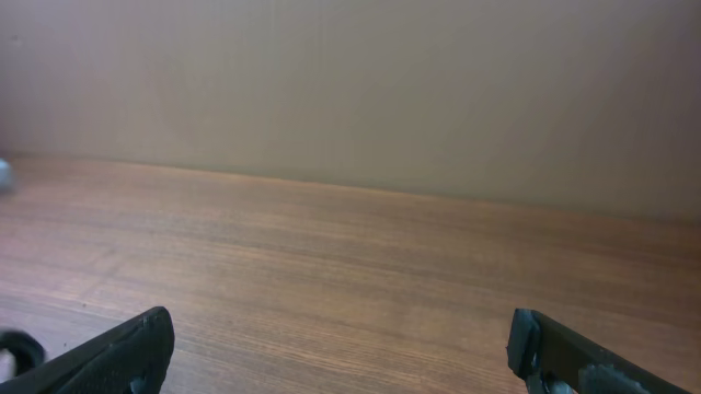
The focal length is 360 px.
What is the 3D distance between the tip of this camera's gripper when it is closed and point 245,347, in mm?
264

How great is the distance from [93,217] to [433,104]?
56.0 cm

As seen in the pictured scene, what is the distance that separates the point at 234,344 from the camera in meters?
0.323

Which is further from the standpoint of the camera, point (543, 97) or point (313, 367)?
point (543, 97)

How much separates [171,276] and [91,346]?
0.382 meters

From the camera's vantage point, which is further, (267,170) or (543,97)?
(267,170)

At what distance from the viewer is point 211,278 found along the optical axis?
410 millimetres

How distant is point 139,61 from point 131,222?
332mm

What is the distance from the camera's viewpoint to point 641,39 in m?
0.476

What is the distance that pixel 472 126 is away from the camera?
576mm

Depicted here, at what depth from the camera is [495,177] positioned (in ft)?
1.977

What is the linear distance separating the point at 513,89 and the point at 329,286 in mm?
406

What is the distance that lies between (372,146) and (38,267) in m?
0.497

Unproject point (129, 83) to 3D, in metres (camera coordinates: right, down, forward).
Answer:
(-0.425, -0.221, 0.689)

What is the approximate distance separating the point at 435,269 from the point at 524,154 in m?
0.281

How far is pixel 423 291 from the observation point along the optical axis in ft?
1.286

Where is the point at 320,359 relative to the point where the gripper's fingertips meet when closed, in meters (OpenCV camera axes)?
(-0.023, 0.108, 0.216)

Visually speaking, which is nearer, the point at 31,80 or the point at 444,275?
the point at 444,275

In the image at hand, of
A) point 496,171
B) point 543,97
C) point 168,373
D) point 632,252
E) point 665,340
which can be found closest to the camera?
point 168,373

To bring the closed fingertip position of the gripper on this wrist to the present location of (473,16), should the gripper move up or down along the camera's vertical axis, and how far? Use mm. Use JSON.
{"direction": "up", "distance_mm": 295}

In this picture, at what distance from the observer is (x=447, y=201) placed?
0.600 metres

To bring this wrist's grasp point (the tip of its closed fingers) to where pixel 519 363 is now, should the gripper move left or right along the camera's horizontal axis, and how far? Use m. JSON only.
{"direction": "right", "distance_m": 0.045}

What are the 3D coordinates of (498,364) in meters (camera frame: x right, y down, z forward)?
(0.132, 0.147, 0.306)

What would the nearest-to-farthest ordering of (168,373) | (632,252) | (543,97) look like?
(168,373), (632,252), (543,97)

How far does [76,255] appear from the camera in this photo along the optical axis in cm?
44.6

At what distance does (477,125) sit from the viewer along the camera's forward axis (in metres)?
0.573

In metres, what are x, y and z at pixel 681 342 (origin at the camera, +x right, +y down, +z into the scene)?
(0.314, 0.137, 0.331)
